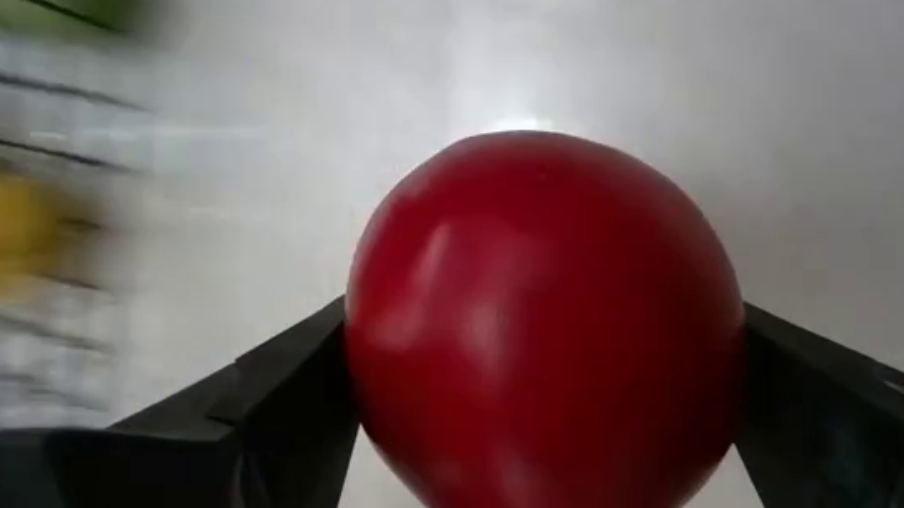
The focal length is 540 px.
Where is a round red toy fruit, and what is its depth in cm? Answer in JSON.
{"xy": [543, 303], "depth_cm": 6.5}
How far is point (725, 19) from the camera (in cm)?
17.9
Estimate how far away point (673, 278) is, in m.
0.068
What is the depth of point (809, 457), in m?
0.074
